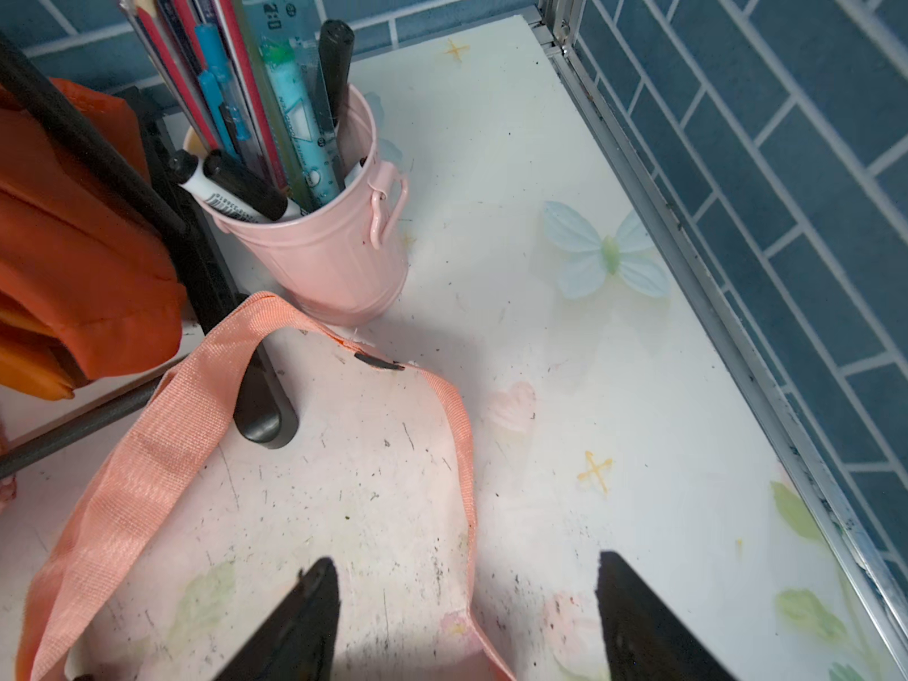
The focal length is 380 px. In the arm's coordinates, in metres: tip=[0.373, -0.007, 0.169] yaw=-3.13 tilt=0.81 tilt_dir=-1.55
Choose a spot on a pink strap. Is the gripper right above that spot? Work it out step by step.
Pink strap: at (141, 480)
Where the gripper would land: (464, 528)
Offset right in the picture ≈ -0.171 m
Offset up in the picture ≈ 0.024 m
Picture right, in the arm's axes = (cos(yaw), sin(yaw)) = (cos(-3.13), sin(-3.13)) = (-1.000, -0.012)
Picture up, in the arm's axes = (-sin(yaw), cos(yaw)) = (0.012, -1.000)
Move = offset right · picture right + offset up · picture up = -0.171 · (-1.000, -0.012) + 0.024 · (0.012, -1.000) = (0.171, -0.022) m
Goal = tip + move = (0.373, -0.007) + (0.171, -0.022) = (0.544, -0.029) m
Length of the move = √(0.171² + (-0.022)²) = 0.172 m
Lined up (within 0.02 m)? 0.172 ≥ 0.02, so no
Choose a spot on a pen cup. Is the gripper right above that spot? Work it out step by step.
Pen cup: at (333, 253)
Where the gripper would land: (464, 528)
Offset right in the picture ≈ -0.070 m
Offset up in the picture ≈ 0.133 m
Picture right, in the arm's axes = (cos(yaw), sin(yaw)) = (cos(-3.13), sin(-3.13)) = (-1.000, -0.012)
Picture up, in the arm's axes = (-sin(yaw), cos(yaw)) = (0.012, -1.000)
Move = offset right · picture right + offset up · picture up = -0.070 · (-1.000, -0.012) + 0.133 · (0.012, -1.000) = (0.072, -0.132) m
Goal = tip + move = (0.373, -0.007) + (0.072, -0.132) = (0.445, -0.139) m
Length of the move = √(0.072² + (-0.132)²) = 0.150 m
Lined up (within 0.02 m)? 0.150 ≥ 0.02, so no
